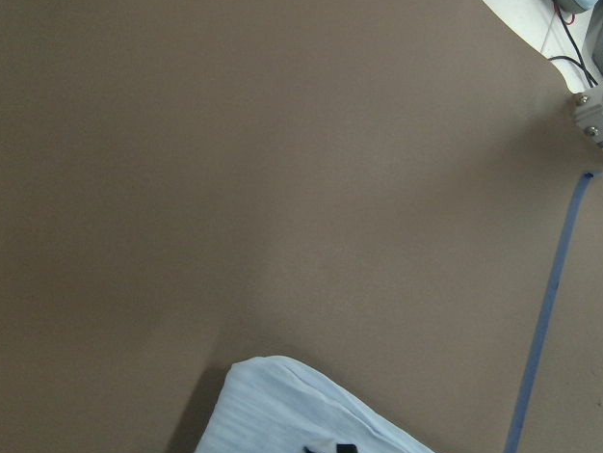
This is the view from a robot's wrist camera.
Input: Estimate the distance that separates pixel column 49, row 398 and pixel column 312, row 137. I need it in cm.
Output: Approximately 17.2cm
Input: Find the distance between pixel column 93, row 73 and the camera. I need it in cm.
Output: Approximately 20.1cm
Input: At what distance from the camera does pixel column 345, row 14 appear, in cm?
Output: Approximately 27.6cm
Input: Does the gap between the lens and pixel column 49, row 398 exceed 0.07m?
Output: Yes
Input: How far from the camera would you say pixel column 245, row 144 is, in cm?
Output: Approximately 22.8cm
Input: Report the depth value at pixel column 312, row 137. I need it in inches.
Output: Approximately 9.7in
